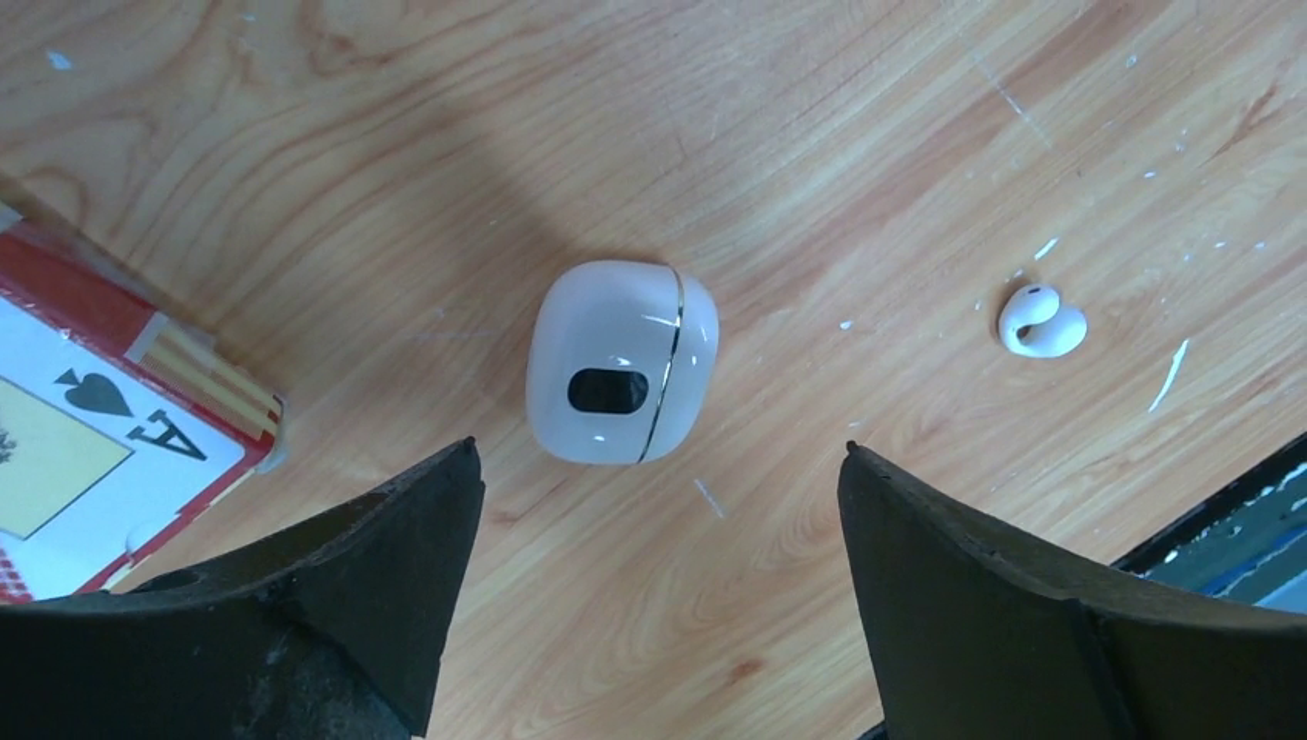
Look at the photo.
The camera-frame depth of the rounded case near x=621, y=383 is 0.156 metres.
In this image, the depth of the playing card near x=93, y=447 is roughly 0.129 metres.
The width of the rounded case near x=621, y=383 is 0.043 metres.
